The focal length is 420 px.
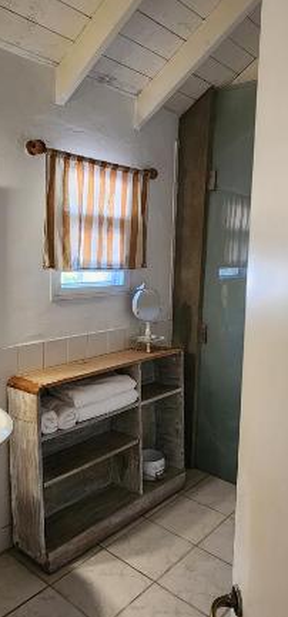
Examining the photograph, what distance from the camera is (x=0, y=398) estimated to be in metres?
1.88

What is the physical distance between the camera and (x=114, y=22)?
168cm

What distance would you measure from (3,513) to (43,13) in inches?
85.8

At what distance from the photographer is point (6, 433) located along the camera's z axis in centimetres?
143

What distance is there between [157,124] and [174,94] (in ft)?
0.62

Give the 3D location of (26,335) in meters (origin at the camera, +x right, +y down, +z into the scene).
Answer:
(-0.55, 0.13, 1.97)

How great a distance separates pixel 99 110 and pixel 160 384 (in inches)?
64.7

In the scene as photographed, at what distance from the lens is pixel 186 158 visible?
8.55ft

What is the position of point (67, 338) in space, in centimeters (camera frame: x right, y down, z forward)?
(-39, 15, 215)

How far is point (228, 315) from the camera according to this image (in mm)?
2508

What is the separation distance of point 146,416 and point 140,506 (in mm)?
568

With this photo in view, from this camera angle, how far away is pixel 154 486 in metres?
2.42

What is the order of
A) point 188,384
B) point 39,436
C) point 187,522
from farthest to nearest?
point 188,384 → point 187,522 → point 39,436

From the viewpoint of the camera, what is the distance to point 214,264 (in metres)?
2.56

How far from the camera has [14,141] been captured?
72.2 inches

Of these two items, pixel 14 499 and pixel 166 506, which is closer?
pixel 14 499

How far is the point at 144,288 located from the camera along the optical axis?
8.07 ft

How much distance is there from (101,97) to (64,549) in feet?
7.23

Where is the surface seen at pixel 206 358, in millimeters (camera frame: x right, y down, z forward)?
(400, 319, 2645)

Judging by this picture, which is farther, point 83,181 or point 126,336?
point 126,336

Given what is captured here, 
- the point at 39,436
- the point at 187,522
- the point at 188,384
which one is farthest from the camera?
the point at 188,384

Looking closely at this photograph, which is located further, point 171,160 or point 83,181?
point 171,160

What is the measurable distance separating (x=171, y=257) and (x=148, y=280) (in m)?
0.26
